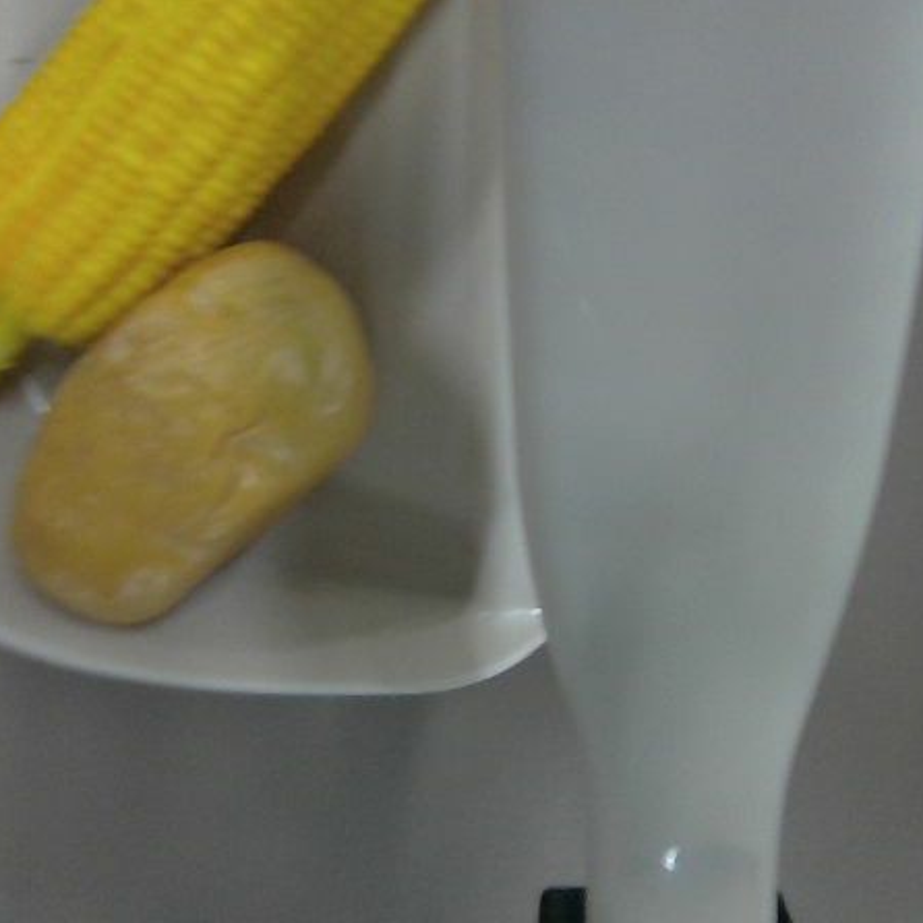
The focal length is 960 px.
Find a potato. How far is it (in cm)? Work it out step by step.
Location: (220, 400)
Opposite edges: (25, 570), (342, 294)
Size in the image = sqrt((342 - 25)**2 + (570 - 294)**2) = 420 px
Actual size ~ 9.1 cm
Distance = focal length * actual size / size in the image = 960 * 9.1 / 420 = 20.8 cm
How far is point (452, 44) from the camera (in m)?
0.23
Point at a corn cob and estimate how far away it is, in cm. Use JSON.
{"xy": [212, 63], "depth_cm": 20.1}
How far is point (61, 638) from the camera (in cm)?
21.5
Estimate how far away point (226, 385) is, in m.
0.20
